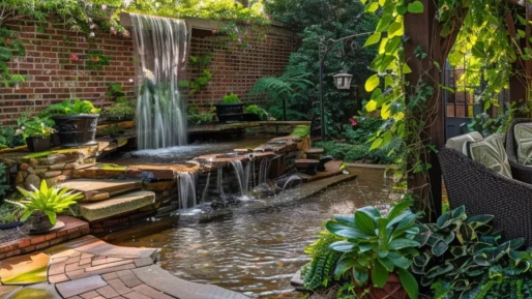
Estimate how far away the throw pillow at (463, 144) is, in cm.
305.9
